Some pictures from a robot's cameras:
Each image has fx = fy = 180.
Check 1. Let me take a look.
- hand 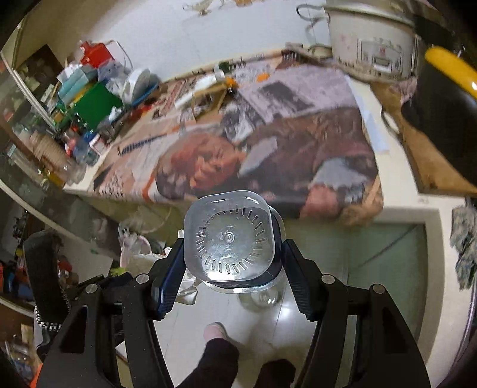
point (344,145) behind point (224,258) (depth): 5.7 inches
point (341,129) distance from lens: 10.1 inches
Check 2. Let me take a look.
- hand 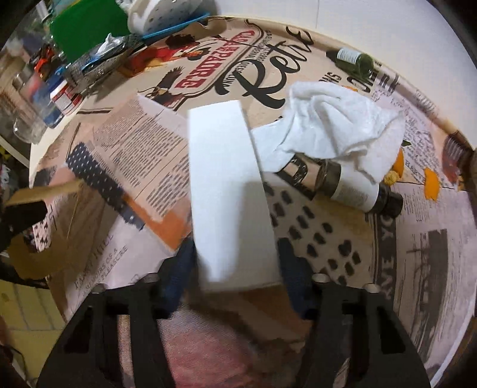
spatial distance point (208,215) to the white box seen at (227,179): 1.2 inches
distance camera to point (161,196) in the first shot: 13.0 inches
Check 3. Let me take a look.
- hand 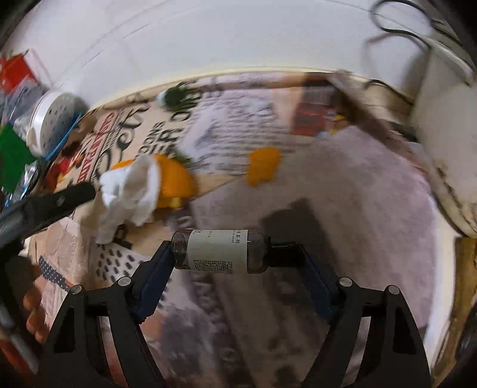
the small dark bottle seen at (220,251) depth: 3.9 inches
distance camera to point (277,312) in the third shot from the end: 30.8 inches
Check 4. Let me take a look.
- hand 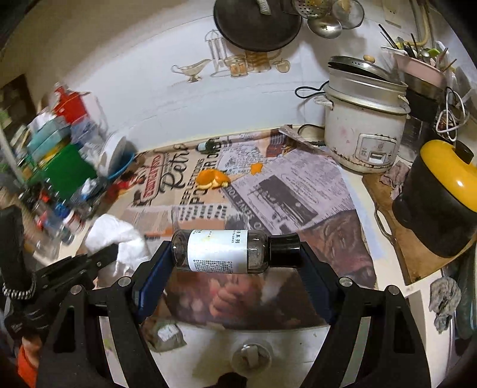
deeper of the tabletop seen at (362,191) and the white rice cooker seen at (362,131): The tabletop
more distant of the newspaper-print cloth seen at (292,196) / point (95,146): Point (95,146)
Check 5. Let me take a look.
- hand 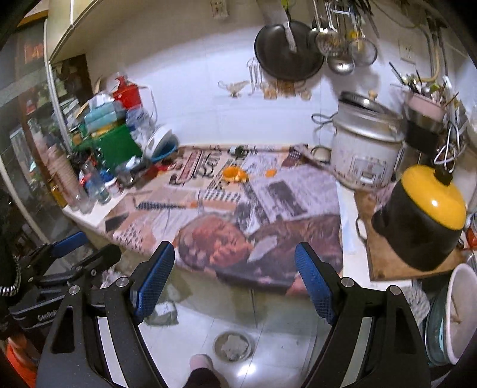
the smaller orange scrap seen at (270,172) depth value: 25.6 inches
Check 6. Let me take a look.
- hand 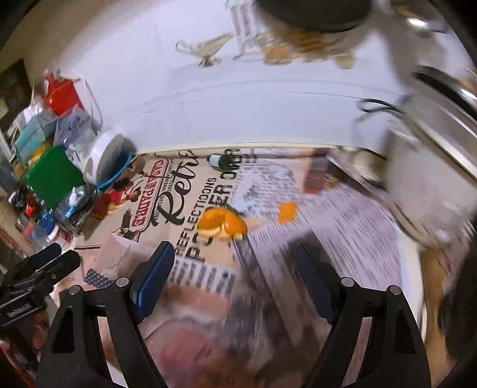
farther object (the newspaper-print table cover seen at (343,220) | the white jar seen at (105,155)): The white jar
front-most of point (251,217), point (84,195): Point (251,217)
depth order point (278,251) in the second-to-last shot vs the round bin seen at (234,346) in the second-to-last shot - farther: The round bin seen at (234,346) in the second-to-last shot
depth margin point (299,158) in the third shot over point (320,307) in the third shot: 5.1 inches
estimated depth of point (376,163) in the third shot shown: 6.9 inches
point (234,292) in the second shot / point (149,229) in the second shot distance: 3.2 inches
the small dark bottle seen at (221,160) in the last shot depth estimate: 16.6 inches
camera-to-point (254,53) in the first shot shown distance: 20.0 inches
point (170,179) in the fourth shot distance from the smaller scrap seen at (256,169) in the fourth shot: 10.6 inches
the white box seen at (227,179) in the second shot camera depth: 5.2 inches
